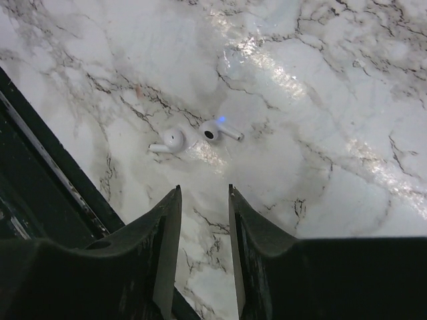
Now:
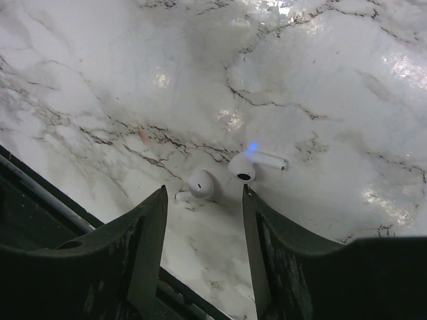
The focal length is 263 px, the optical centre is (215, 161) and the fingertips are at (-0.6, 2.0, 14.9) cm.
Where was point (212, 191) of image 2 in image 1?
[180, 148]
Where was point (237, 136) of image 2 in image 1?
[212, 108]
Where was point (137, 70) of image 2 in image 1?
[152, 41]
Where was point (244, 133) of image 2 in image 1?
[218, 108]
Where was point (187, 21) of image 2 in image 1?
[201, 17]
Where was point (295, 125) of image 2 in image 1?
[256, 109]
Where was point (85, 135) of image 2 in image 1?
[89, 81]
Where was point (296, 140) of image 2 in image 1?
[253, 121]
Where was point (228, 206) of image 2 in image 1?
[189, 163]
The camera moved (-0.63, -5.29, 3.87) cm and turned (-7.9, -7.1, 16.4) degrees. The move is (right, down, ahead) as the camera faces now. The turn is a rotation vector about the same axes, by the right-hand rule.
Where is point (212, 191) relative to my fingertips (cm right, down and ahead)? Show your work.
In image 1: (180, 148)
Lens distortion: small
Corrected for the turn = (180, 148) rotated by (7.9, 7.1, -16.4) degrees = (205, 118)
Disparity in y = 118 − 191 = -73 px
Pixels from centre = 118 − 161 = -43 px
Depth = (focal length × move down − pixels from centre × move ahead) ÷ disparity = (263 × (-5.29) − (-43) × 3.87) ÷ (-73) = (-1391.27 − (-166.41)) ÷ (-73) = -1224.86 ÷ (-73) = 16.8 cm
Right of the camera = (x − centre x) × depth ÷ focal length = (212 − 215) × 16.8 ÷ 263 = -0.2 cm
Down from the camera = (y − centre y) × depth ÷ focal length = (191 − 161) × 16.8 ÷ 263 = 1.9 cm
From the fingertips = (right, down, depth) − fingertips = (-0.2, 1.9, 16.8) − (-0.6, 2.0, 14.9) = (0.4, -0.1, 1.9) cm
Would the fingertips close on that exact spot? maybe
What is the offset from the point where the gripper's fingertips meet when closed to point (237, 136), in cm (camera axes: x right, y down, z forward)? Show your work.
In image 1: (212, 108)
Lens distortion: small
Corrected for the turn = (212, 108) rotated by (7.9, 7.1, -16.4) degrees = (224, 68)
Disparity in y = 68 − 136 = -68 px
Pixels from centre = 68 − 161 = -93 px
Depth = (focal length × move down − pixels from centre × move ahead) ÷ disparity = (263 × (-5.29) − (-93) × 3.87) ÷ (-68) = (-1391.27 − (-359.91)) ÷ (-68) = -1031.36 ÷ (-68) = 15.2 cm
Right of the camera = (x − centre x) × depth ÷ focal length = (237 − 215) × 15.2 ÷ 263 = 1.3 cm
Down from the camera = (y − centre y) × depth ÷ focal length = (136 − 161) × 15.2 ÷ 263 = -1.4 cm
From the fingertips = (right, down, depth) − fingertips = (1.3, -1.4, 15.2) − (-0.6, 2.0, 14.9) = (1.9, -3.4, 0.3) cm
Would the fingertips close on that exact spot? no
